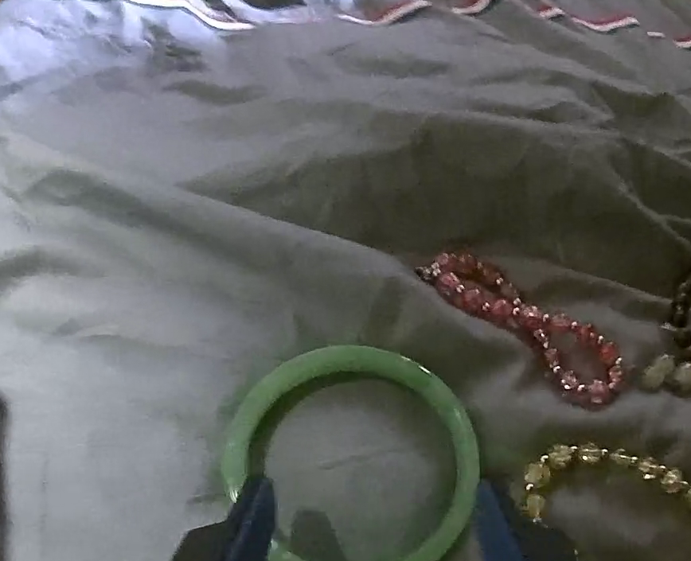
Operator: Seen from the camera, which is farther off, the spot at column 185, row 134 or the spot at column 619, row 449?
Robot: The spot at column 185, row 134.
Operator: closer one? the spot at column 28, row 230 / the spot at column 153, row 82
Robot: The spot at column 28, row 230 is closer to the camera.
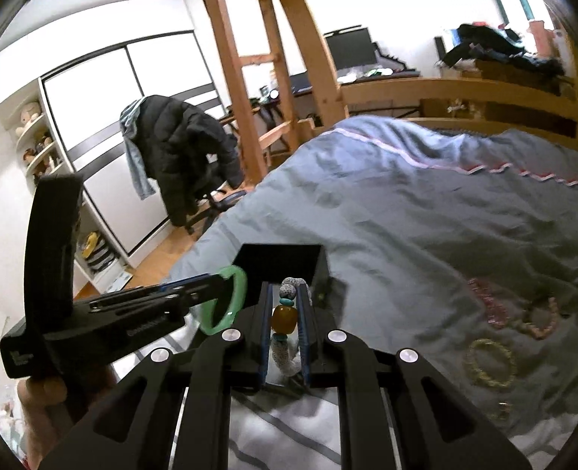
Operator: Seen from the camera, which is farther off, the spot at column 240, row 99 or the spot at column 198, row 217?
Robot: The spot at column 198, row 217.
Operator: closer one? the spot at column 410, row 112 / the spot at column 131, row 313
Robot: The spot at column 131, row 313 is closer to the camera.
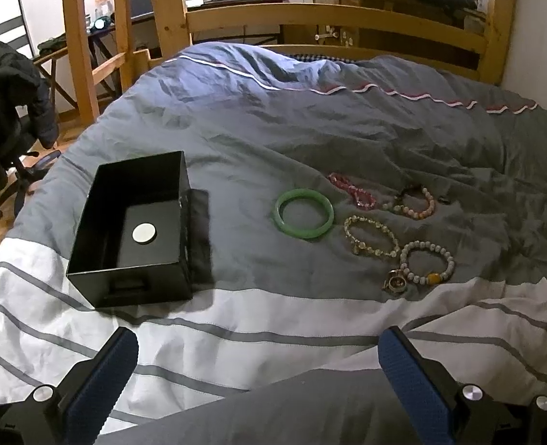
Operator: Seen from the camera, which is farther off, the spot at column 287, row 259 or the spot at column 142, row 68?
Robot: The spot at column 142, row 68.
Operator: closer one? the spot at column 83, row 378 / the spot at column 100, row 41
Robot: The spot at column 83, row 378 is closer to the camera.
